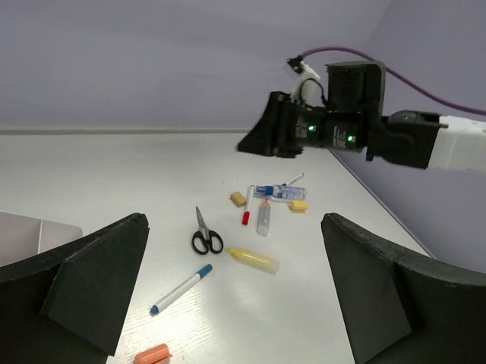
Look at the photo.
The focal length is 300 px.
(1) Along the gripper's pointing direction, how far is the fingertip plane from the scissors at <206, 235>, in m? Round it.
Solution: The scissors at <206, 235>: 0.20 meters.
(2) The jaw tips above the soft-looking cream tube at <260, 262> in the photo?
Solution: Yes.
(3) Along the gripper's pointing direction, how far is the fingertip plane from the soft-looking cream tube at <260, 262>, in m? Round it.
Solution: The soft-looking cream tube at <260, 262>: 0.16 meters.
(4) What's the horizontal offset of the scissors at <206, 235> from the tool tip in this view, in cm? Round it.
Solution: My estimate is 6 centimeters to the left.
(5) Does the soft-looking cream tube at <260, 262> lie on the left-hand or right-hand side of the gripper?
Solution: My answer: right.
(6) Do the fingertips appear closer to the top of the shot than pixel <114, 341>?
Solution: Yes.
